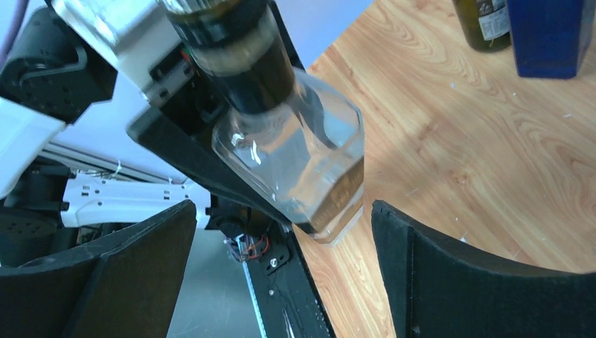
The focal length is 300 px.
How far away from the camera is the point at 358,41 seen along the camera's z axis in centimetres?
61.5

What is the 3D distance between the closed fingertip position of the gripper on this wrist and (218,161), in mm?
65

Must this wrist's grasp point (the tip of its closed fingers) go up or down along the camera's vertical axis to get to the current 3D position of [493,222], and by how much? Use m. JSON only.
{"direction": "down", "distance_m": 0.048}

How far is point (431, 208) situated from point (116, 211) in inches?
17.21

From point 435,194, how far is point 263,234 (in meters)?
0.31

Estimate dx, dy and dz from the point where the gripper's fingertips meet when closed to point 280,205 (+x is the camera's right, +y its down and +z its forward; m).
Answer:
(-0.002, 0.001, 0.012)

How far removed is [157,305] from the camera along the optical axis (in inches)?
4.21

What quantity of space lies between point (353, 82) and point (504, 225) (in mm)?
357

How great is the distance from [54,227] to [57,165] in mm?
84

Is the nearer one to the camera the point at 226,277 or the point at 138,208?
the point at 138,208

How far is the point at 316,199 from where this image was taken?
15.8 cm

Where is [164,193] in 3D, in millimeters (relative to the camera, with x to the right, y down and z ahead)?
(-198, 40, 458)

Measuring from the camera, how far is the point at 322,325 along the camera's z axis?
46.1 cm

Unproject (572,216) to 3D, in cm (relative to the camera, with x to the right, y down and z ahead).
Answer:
(30.0, 5.3, 32.4)

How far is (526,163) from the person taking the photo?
0.36 m

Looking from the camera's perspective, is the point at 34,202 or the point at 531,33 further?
the point at 34,202

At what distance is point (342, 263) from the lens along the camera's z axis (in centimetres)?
47.5

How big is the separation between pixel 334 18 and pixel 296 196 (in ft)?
2.01

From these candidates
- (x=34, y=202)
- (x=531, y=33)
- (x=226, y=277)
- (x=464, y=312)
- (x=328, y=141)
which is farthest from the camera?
(x=226, y=277)

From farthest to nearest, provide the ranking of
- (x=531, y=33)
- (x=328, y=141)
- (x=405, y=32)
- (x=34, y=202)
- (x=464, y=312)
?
(x=405, y=32)
(x=34, y=202)
(x=531, y=33)
(x=328, y=141)
(x=464, y=312)

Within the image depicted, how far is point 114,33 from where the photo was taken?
142 millimetres

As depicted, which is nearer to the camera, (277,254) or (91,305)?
(91,305)

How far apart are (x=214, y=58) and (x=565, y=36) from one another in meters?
0.39

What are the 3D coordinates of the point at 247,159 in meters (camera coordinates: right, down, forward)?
(-0.023, -0.004, 0.150)

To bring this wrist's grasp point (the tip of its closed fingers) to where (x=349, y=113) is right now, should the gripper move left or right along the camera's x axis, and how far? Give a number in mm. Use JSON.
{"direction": "right", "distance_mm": 32}

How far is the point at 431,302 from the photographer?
0.278 feet

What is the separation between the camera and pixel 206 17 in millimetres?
89
